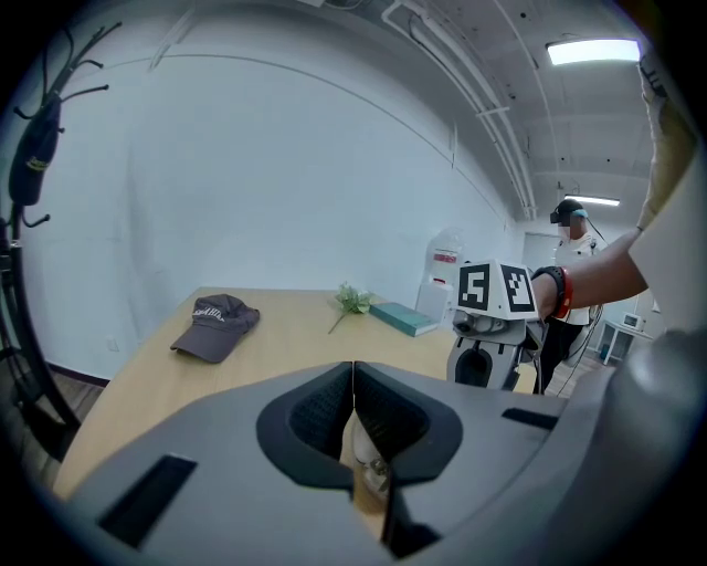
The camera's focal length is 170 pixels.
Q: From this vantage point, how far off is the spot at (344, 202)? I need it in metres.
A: about 1.067 m
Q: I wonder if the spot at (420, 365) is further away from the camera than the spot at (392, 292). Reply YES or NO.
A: NO
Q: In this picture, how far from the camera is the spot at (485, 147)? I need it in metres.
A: about 1.993 m
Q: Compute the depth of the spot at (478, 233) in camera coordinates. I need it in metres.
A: about 2.192 m
